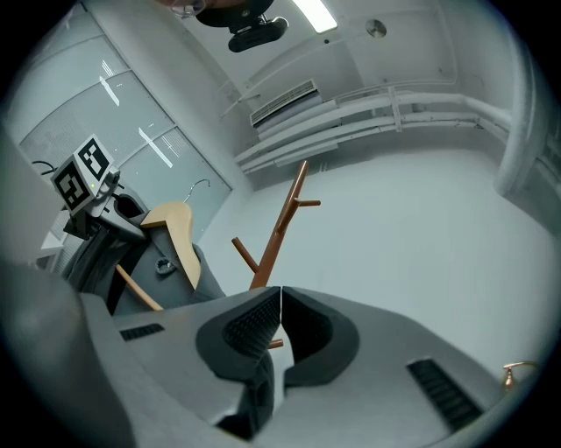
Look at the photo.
How far is the surface at 258,209 from where the picture was taken?
~4.7 feet.

From where this photo was taken, how far away is the surface at 229,137?
~5.0 feet.

The surface at 337,150 and the surface at 258,209: distance?
~3.9 feet.

With the surface at 385,148 as zero, what's the depth of the surface at 337,150?
~1.3 feet.

